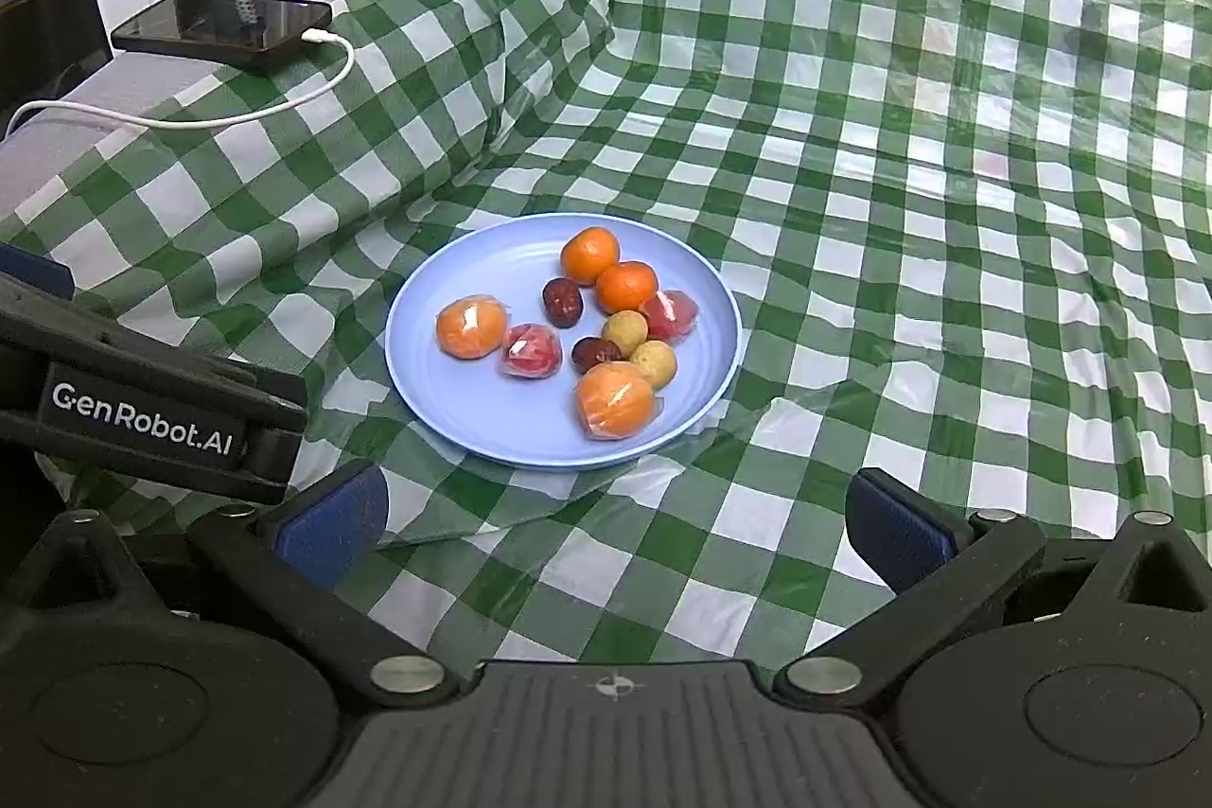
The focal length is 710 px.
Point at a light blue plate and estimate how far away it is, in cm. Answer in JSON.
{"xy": [505, 419], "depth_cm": 36.7}
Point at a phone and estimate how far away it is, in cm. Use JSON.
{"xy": [242, 30], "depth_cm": 37.3}
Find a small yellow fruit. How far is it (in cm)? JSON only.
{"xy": [625, 329], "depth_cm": 39.1}
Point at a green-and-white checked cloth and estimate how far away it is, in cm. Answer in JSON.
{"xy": [973, 26], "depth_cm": 55.6}
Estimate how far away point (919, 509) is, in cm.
10.3
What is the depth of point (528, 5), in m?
0.55
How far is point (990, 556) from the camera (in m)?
0.08
